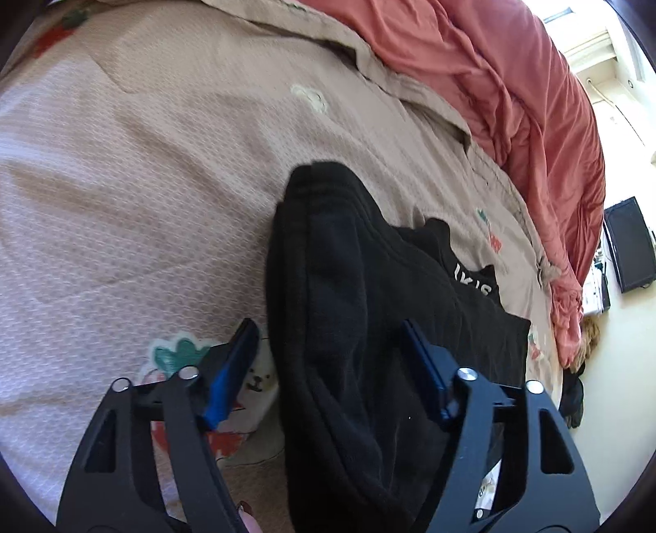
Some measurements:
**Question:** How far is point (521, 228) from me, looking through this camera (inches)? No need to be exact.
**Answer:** I'd estimate 17 inches.

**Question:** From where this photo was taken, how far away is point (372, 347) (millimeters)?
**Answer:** Approximately 113 millimeters.

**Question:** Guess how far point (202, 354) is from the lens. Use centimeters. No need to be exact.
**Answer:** The camera is 10 centimeters from point (202, 354).

